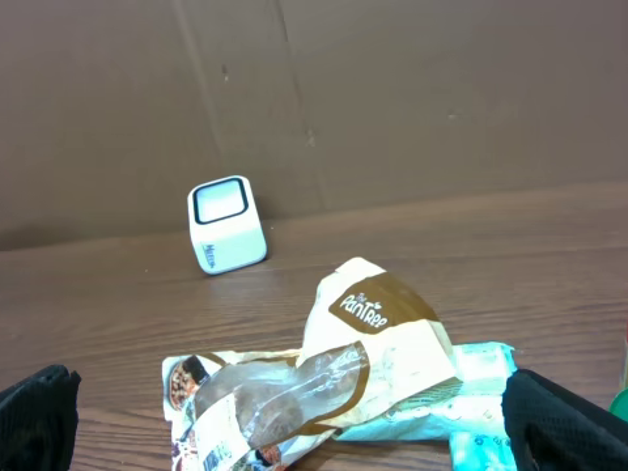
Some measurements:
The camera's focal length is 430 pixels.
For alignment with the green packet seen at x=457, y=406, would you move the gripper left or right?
right
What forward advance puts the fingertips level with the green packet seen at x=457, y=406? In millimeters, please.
~125 mm
